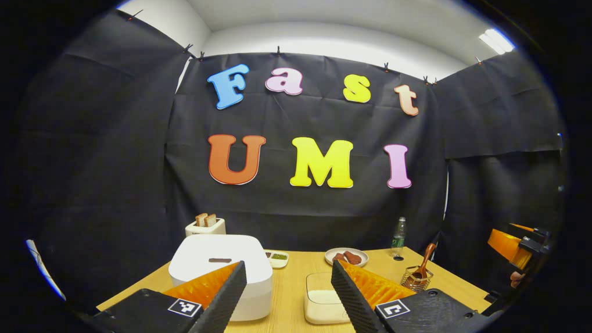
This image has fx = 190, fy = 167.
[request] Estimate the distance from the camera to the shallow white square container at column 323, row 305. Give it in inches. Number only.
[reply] 11.1
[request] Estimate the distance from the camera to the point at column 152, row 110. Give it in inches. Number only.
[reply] 27.7
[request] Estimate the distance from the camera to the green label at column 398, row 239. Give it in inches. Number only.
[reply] 26.0
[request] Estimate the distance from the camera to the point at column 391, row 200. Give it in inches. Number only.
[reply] 36.6
